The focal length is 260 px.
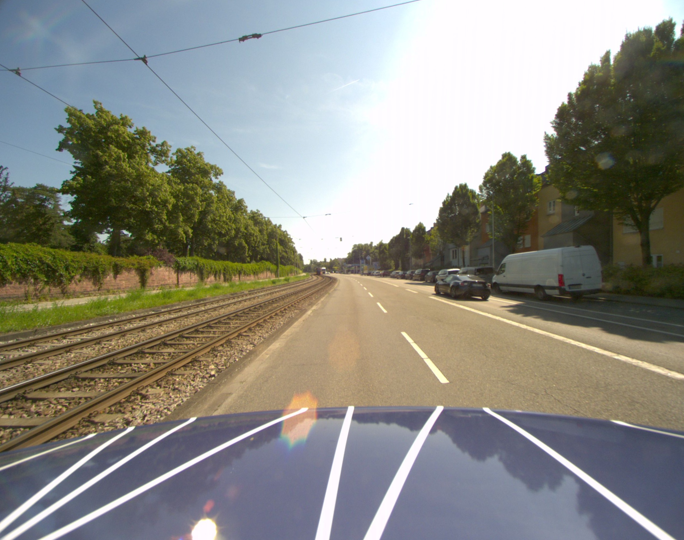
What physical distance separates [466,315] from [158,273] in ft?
76.1

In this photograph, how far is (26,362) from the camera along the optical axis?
5.67m

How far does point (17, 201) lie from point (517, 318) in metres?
33.5

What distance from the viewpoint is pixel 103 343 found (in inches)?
257

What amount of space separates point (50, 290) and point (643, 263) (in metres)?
33.6

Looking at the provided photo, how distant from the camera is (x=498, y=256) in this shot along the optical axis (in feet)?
94.4

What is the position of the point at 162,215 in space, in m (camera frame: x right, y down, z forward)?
(-15.60, -4.75, 23.70)

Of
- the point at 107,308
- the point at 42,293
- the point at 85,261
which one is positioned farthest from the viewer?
the point at 85,261

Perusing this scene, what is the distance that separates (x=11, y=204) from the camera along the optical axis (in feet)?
65.3

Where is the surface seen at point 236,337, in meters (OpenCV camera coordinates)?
(-2.70, 1.73, 6.84)

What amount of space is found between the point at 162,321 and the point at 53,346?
326 centimetres

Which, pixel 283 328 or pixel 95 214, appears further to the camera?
pixel 95 214

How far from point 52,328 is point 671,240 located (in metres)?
27.7

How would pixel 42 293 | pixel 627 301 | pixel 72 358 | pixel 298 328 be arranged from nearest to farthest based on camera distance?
pixel 72 358 → pixel 298 328 → pixel 627 301 → pixel 42 293

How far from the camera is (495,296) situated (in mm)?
10540

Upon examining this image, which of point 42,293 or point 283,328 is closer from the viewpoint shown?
point 283,328

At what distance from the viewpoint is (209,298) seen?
15734 millimetres

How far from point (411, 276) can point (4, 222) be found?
139 feet

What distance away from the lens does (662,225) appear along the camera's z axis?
1461 cm

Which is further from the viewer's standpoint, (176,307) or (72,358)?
(176,307)

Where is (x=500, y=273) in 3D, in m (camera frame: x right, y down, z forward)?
(10.52, 0.22, 16.95)

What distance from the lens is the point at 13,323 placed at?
24.2ft

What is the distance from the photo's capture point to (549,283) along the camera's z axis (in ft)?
41.3
